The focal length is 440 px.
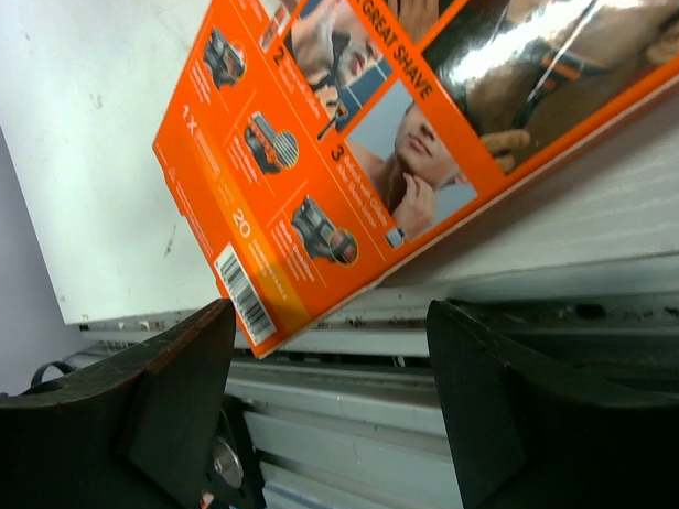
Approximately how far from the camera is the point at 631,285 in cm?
9.7

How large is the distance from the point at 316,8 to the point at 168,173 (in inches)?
3.85

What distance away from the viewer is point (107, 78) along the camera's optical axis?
0.816 ft

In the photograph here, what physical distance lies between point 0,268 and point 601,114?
592 millimetres

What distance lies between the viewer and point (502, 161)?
87 millimetres

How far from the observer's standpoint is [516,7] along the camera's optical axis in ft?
0.261

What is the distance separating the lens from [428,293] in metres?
0.140

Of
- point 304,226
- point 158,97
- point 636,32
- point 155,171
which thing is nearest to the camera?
point 636,32

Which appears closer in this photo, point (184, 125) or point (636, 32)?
point (636, 32)

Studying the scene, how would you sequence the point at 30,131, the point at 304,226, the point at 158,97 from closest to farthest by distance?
1. the point at 304,226
2. the point at 158,97
3. the point at 30,131

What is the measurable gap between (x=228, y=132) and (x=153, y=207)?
0.132 meters

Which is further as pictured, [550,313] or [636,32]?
[550,313]

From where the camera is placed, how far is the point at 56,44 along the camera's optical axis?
29.1 cm

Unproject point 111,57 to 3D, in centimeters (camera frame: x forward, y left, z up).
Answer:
(23.8, 12.8, 11.1)

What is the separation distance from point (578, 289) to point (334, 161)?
6.9cm

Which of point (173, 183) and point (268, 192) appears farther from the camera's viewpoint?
point (173, 183)

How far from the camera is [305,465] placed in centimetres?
21.1

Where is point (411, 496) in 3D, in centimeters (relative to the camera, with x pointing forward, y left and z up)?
(16.2, -2.7, -9.0)

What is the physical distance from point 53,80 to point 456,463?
0.363 metres

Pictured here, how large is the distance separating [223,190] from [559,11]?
11.0cm

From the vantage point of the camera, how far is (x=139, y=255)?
28.1 centimetres

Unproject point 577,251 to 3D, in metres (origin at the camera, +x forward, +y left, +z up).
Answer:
(0.101, -0.055, 0.001)

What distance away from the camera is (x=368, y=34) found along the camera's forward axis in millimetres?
98
